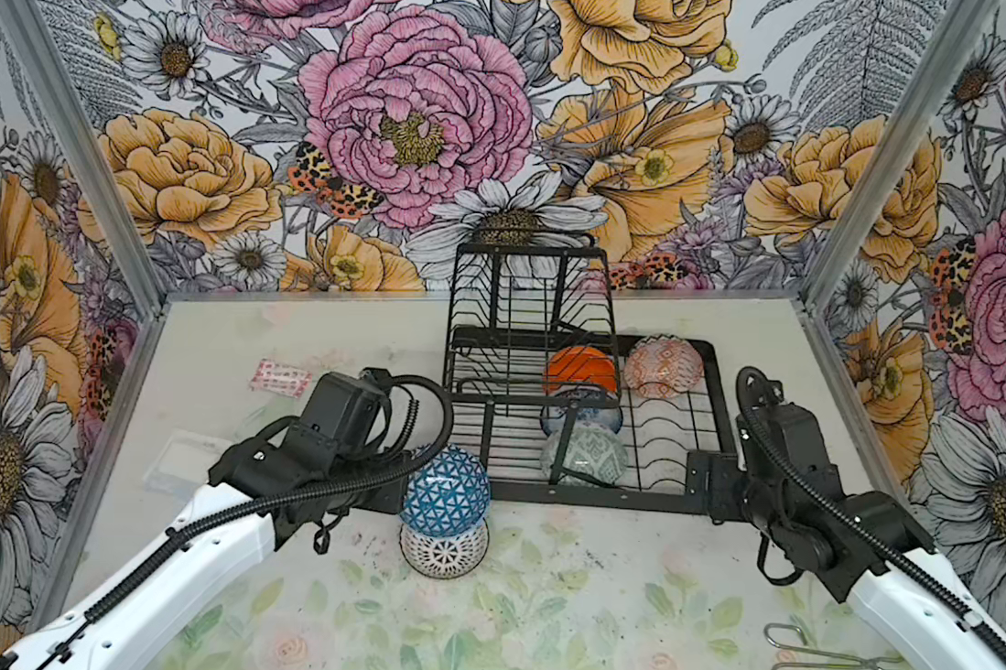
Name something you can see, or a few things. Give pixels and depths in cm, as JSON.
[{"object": "red patterned bowl", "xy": [661, 363], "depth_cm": 109.8}, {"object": "metal tongs", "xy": [767, 627], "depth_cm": 86.8}]
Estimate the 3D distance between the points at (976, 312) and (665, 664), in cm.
60.5
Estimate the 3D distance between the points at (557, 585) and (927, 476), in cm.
56.4
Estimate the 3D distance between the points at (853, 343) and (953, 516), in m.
0.336
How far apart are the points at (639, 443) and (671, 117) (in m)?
0.481
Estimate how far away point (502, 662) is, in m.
0.843
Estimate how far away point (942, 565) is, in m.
0.510
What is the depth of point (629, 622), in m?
0.876
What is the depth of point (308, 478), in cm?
56.1
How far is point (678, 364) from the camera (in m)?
1.088
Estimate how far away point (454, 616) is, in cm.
88.0
